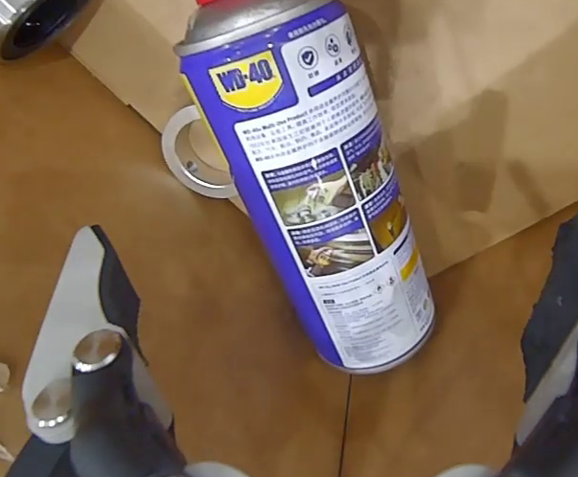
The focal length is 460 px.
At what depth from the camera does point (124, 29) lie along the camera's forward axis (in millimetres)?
206

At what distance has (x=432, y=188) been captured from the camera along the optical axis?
218 millimetres

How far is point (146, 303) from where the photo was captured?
7.83 inches

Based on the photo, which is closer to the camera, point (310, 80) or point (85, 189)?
point (310, 80)

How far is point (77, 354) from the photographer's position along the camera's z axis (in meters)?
0.085

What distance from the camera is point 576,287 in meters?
0.083

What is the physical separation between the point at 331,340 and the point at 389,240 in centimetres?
5.4

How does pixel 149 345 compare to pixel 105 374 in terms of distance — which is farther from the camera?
pixel 149 345

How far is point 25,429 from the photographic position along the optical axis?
0.150 metres

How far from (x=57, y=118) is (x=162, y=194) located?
0.054 metres

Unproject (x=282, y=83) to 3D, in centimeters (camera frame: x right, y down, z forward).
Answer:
(-0.3, -4.8, 14.0)

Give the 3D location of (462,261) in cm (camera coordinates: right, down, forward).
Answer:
(9.1, 1.3, 23.9)

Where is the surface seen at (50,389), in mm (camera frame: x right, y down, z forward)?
(-42, 26, 88)

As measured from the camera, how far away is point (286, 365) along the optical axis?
23.9 centimetres

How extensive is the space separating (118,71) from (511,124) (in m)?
0.183

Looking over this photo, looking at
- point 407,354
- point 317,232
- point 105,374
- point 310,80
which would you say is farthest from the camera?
point 407,354

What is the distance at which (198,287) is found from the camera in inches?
8.81

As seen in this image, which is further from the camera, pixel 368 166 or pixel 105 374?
pixel 368 166

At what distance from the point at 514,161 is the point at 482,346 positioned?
0.281ft

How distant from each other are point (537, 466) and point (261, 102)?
12.0 cm

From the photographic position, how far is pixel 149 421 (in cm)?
7.6

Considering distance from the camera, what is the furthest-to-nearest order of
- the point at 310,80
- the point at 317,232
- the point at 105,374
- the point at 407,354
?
the point at 407,354
the point at 317,232
the point at 310,80
the point at 105,374

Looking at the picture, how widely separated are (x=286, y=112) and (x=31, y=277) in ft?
0.343
